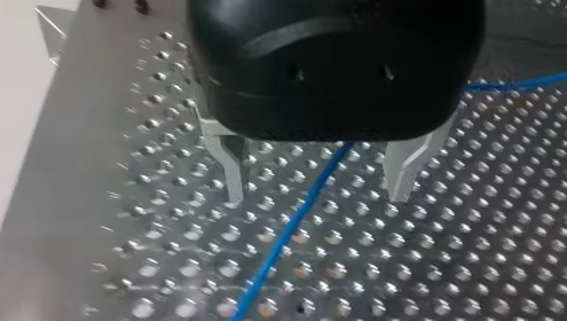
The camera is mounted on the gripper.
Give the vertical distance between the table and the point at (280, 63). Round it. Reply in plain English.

Measured up from the table, the point at (280, 63) is at 16 centimeters.

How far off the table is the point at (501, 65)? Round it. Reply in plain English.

Relative to the table, the height of the point at (501, 65) is 0 centimeters.

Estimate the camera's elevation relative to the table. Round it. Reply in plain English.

The lens's height over the table is 21 centimeters.

